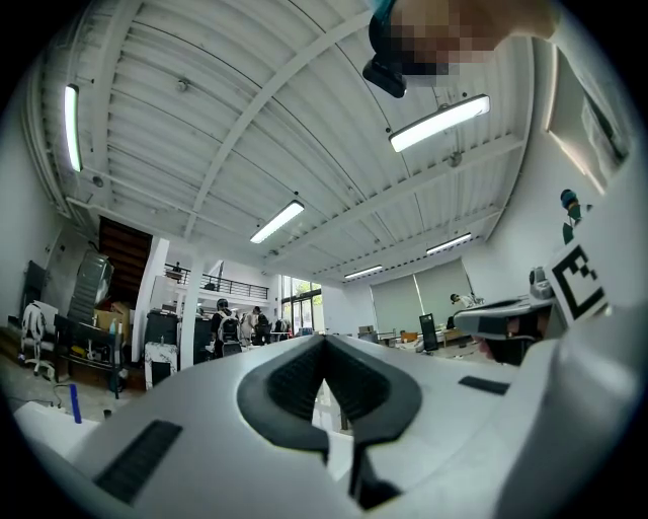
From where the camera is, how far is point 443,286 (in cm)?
415.2

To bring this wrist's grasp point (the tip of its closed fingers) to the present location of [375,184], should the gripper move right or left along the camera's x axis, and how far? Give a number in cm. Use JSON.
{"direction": "right", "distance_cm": 75.9}

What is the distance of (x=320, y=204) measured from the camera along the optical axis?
236.7cm

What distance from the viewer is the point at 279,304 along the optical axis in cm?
595.2

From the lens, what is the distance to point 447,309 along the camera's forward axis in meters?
3.951

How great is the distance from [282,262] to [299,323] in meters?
2.986

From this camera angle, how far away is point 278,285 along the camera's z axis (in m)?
6.177

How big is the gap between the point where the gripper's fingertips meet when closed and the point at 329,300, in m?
6.114

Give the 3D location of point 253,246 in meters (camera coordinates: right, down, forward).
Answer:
(-1.600, -0.276, 3.334)

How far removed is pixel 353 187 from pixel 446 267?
438.8 cm

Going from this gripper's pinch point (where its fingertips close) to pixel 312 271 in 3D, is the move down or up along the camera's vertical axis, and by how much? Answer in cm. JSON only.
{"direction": "down", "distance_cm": 36.0}

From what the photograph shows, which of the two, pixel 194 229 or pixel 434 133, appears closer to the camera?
pixel 434 133

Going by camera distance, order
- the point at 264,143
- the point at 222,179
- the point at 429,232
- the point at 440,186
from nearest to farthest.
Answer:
the point at 264,143 < the point at 222,179 < the point at 440,186 < the point at 429,232

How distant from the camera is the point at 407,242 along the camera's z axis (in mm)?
3628

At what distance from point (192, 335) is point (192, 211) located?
2077mm

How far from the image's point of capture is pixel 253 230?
9.159 ft

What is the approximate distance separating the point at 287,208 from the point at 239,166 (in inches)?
31.88

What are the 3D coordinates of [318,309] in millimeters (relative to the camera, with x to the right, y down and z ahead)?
(-187, 1989, 5796)

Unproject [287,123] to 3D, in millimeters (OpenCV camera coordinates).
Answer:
(-365, -1371, 1222)

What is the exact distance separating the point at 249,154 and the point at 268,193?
2.072ft

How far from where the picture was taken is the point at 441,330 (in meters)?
3.741

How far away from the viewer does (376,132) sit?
4.461 ft

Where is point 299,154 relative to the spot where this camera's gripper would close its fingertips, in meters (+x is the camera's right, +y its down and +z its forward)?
(-0.288, -1.272, 1.464)

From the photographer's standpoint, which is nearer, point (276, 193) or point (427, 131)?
point (427, 131)

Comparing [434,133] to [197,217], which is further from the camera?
[197,217]

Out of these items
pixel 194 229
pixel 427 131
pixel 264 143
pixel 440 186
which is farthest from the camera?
pixel 194 229

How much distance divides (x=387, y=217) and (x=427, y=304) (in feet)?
11.554
